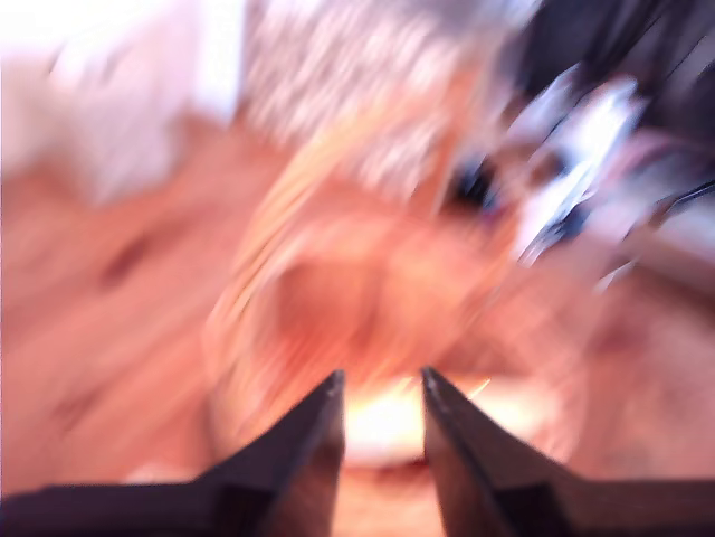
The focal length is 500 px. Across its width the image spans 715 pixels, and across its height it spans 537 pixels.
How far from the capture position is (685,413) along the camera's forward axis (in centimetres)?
40.0

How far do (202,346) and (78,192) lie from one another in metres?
0.236

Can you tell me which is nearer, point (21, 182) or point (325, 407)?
point (325, 407)

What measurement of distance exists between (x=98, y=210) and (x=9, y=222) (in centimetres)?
7.5

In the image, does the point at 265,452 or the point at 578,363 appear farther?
the point at 578,363

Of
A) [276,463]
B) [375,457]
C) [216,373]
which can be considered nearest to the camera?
[276,463]

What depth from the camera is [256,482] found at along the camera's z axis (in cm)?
7.9

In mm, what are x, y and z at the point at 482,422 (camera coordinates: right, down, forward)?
(23, 29, 99)

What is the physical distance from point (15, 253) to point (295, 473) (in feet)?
1.510

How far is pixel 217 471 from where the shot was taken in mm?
84

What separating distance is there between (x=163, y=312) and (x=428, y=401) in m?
0.345

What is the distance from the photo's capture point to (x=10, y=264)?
428 millimetres

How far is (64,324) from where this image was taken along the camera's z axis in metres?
0.391

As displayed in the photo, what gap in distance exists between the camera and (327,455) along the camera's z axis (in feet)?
0.355

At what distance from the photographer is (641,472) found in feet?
1.178

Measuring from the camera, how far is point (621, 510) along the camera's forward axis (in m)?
0.053

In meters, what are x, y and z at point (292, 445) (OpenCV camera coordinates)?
(-0.013, 0.031, 0.091)

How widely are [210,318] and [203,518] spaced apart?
37.4cm

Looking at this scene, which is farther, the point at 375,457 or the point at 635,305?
the point at 635,305

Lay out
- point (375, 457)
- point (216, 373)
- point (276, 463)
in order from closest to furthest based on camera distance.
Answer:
1. point (276, 463)
2. point (375, 457)
3. point (216, 373)

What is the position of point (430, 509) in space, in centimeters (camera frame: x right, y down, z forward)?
(3.3, 11.7, 25.4)

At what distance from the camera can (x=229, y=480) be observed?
3.12 inches

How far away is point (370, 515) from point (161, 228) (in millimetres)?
341
